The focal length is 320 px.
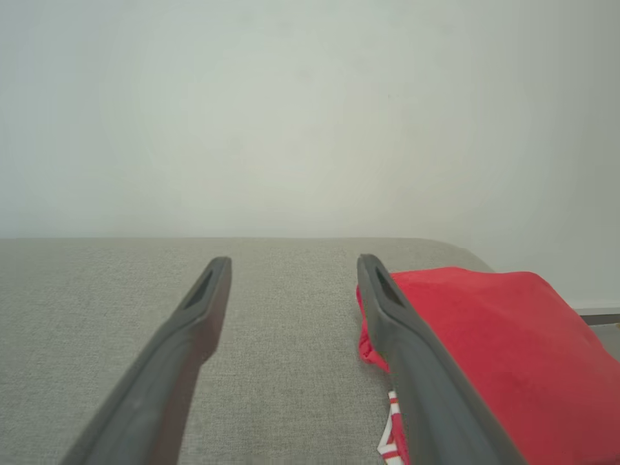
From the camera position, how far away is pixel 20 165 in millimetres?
549

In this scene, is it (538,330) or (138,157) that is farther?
(138,157)

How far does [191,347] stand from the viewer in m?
0.07

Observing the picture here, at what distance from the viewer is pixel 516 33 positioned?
53.8 cm

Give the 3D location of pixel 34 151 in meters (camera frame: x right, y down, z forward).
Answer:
(-0.479, -0.141, 0.543)

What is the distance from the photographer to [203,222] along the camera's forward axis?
620 millimetres

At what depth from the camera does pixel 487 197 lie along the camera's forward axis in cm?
65.0

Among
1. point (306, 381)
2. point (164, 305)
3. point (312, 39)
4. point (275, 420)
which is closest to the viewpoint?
point (275, 420)

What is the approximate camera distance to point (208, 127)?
55.4 centimetres

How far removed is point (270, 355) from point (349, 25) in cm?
50.2

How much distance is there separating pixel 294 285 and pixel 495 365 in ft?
0.68

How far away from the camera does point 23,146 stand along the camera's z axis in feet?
1.76

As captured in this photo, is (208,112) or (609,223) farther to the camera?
(609,223)

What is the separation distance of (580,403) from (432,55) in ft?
1.74

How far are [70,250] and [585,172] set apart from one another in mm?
917

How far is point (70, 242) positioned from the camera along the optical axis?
43.1cm

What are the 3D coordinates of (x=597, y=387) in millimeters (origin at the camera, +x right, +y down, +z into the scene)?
(193, 104, 201)

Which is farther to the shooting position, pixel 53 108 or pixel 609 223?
pixel 609 223

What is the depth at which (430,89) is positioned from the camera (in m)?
0.56

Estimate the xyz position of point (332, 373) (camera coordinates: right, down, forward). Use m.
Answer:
(0.018, 0.115, 0.251)

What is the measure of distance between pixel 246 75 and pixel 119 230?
0.38 metres

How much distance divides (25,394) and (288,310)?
217 millimetres

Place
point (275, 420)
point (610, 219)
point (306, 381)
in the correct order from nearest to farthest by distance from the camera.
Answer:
point (275, 420) < point (306, 381) < point (610, 219)
